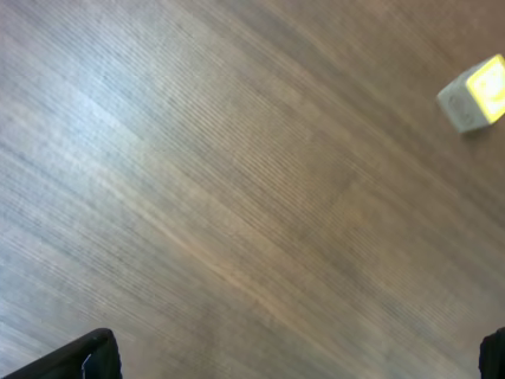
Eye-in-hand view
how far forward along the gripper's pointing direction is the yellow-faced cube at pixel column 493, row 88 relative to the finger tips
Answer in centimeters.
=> 16.2 cm
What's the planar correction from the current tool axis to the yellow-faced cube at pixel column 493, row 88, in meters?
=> 0.109 m right, 0.040 m up
